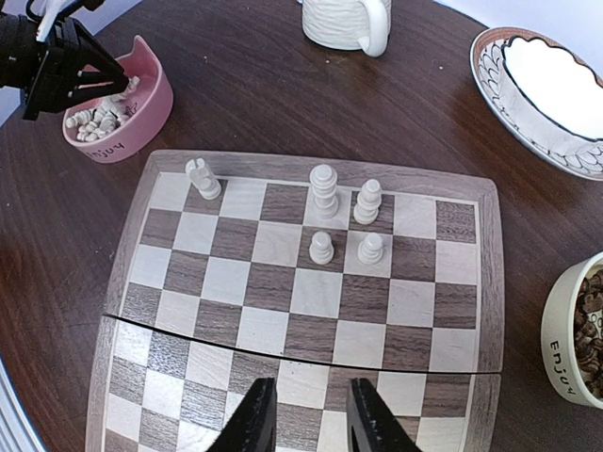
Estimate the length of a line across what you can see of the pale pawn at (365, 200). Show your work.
True span ≈ 1.4 cm
Endpoints: (357, 198), (380, 205)
Apparent span = sqrt((380 - 357)^2 + (205 - 198)^2) = 24 px
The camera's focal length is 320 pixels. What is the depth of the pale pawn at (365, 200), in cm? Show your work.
Depth = focal length * true span / apparent span = 320 * 1.4 / 24 = 18.7 cm
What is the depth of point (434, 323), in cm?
18.6
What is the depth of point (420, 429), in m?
0.16
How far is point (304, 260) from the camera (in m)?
0.21
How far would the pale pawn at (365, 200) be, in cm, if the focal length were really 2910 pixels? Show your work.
Depth = focal length * true span / apparent span = 2910 * 1.4 / 24 = 169.7 cm
